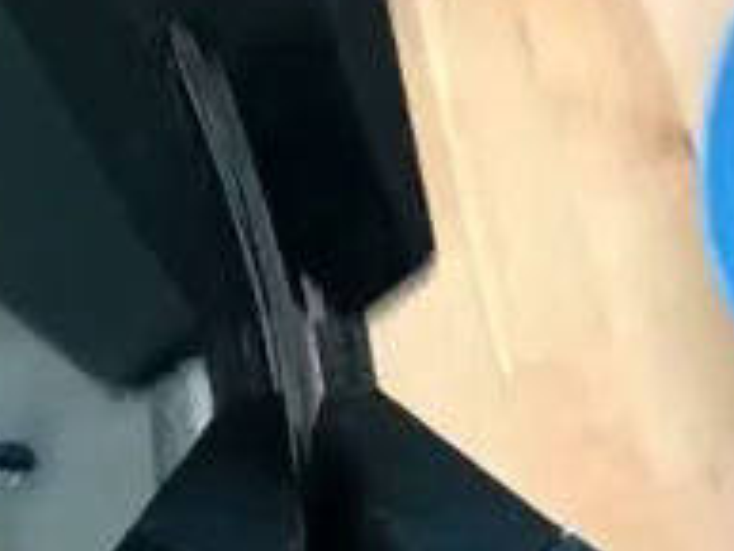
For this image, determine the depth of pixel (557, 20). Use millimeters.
486 mm.
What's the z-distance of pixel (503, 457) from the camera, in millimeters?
451 mm.
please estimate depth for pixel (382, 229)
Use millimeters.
109 mm.
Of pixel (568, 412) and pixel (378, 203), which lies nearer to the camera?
Pixel (378, 203).
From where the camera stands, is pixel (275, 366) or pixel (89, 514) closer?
Pixel (275, 366).
